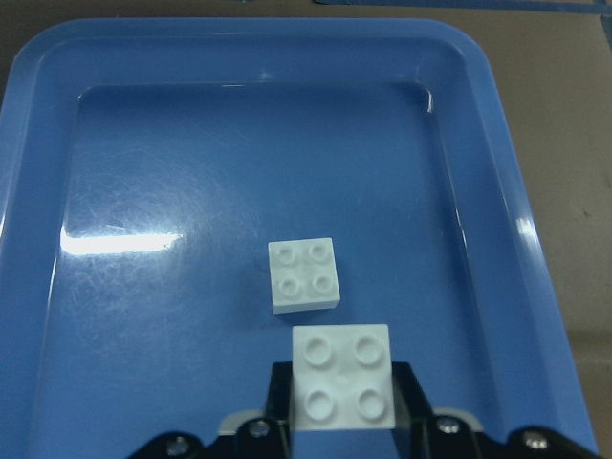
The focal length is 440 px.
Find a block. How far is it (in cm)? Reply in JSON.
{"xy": [342, 386], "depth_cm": 14.3}
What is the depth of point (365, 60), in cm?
27.5
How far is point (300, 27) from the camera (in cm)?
25.9
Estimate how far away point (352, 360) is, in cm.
14.6
